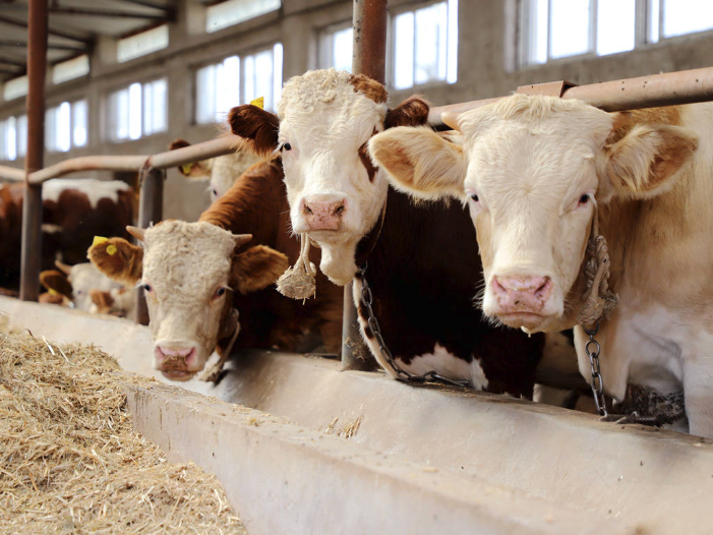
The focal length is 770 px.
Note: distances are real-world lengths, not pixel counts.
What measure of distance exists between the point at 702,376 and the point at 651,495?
0.48m

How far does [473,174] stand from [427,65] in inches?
391

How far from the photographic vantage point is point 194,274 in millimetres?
3704

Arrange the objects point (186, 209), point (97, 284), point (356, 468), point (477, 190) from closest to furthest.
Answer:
point (356, 468) < point (477, 190) < point (97, 284) < point (186, 209)

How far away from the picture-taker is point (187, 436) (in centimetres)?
232

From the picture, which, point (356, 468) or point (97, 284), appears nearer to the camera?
point (356, 468)

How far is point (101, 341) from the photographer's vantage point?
16.1 ft

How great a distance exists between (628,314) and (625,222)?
0.29m

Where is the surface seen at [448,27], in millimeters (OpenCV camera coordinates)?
(1348, -3527, 11286)

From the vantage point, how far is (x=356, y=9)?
128 inches

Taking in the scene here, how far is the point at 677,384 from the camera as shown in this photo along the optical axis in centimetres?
236

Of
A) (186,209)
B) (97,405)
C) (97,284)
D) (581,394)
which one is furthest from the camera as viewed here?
(186,209)

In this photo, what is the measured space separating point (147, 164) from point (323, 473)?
11.4 ft

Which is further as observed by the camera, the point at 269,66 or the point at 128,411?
the point at 269,66

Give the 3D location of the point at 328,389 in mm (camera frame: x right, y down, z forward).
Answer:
(-116, 497, 3130)

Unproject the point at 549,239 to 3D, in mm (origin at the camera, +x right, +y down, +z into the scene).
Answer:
(513, -74, 2035)

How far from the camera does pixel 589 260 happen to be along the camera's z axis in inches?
89.1

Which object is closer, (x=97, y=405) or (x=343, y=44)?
(x=97, y=405)

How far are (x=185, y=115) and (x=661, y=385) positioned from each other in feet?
47.6

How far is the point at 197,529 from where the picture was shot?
192cm

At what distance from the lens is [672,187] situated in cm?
228

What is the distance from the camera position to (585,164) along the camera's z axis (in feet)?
6.92

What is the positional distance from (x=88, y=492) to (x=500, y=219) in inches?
52.9
